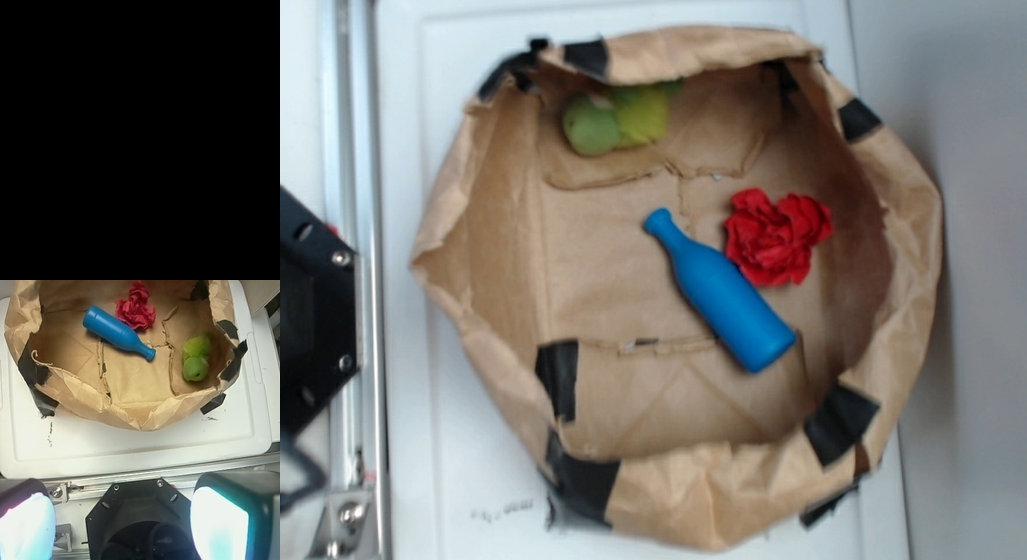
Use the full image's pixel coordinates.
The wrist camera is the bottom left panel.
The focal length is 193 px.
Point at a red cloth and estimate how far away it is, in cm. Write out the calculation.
Location: (138, 308)
Opposite edges: (128, 298), (149, 327)
Span in pixels = √((149 − 128)² + (327 − 298)²) = 36 px
Physical span ≈ 5.0 cm
Distance = focal length × physical span / span in pixels = 193 × 5.0 / 36 = 26.8 cm
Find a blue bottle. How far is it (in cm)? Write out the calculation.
Location: (116, 332)
Opposite edges: (85, 314), (153, 356)
Span in pixels = √((153 − 85)² + (356 − 314)²) = 80 px
Physical span ≈ 11.4 cm
Distance = focal length × physical span / span in pixels = 193 × 11.4 / 80 = 27.5 cm
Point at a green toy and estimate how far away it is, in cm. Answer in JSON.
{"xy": [195, 361], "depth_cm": 25.5}
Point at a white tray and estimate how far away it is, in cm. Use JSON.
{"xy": [114, 449], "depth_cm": 27.9}
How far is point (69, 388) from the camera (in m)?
0.17
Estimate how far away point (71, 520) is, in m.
0.28
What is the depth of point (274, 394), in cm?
27.7
